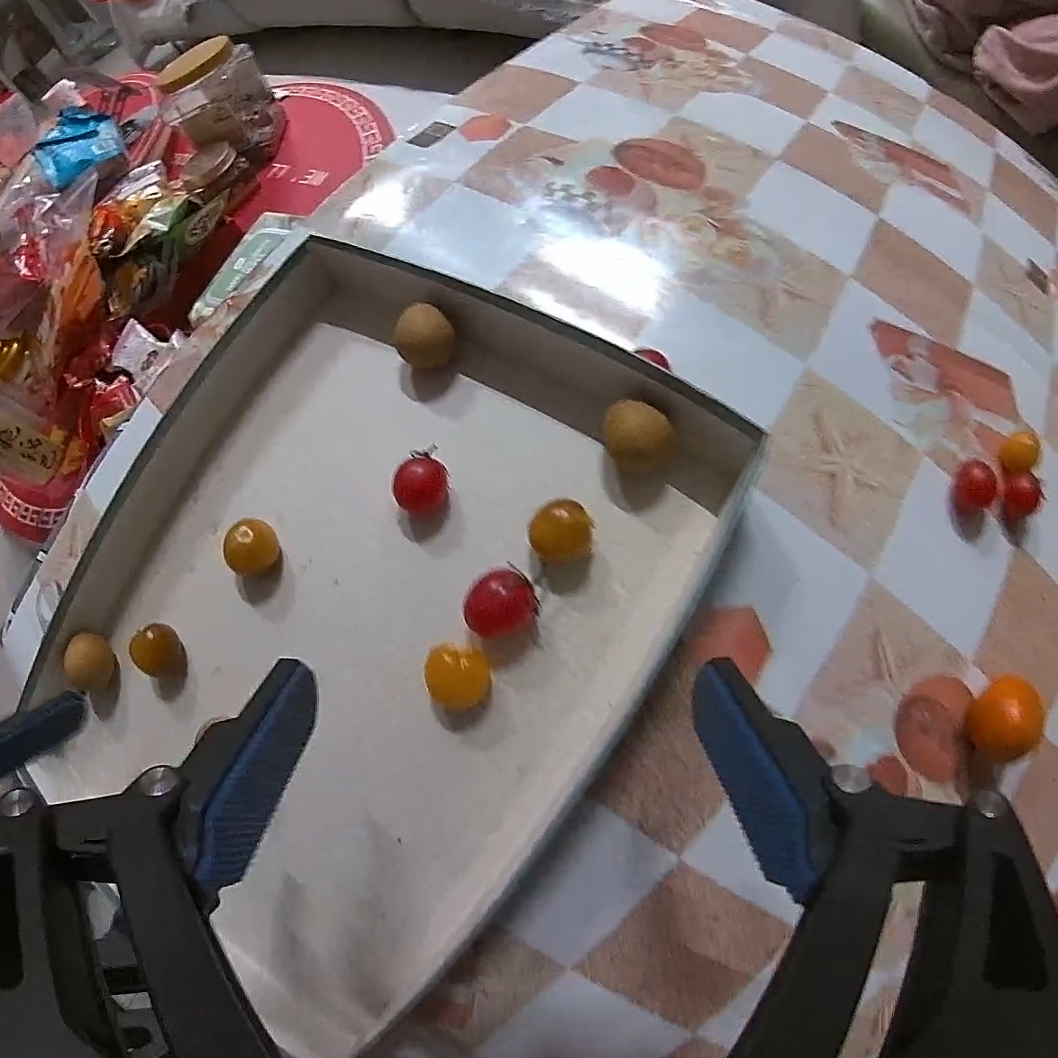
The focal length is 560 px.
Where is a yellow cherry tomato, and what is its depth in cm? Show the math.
Location: (459, 675)
Endpoints: (424, 677), (490, 677)
Span in pixels = 490 - 424 = 66 px
True span: about 2.2 cm
Depth = focal length * true span / span in pixels = 560 * 2.2 / 66 = 18.7 cm
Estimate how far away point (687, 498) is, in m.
0.195
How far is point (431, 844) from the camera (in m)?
0.171
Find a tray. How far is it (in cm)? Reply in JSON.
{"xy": [408, 817], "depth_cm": 17.4}
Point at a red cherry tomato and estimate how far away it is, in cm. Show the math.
Location: (498, 606)
Endpoints: (464, 618), (534, 588)
Span in pixels = sqrt((534 - 464)^2 + (618 - 588)^2) = 76 px
True span: about 2.5 cm
Depth = focal length * true span / span in pixels = 560 * 2.5 / 76 = 18.4 cm
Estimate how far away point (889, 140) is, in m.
0.232
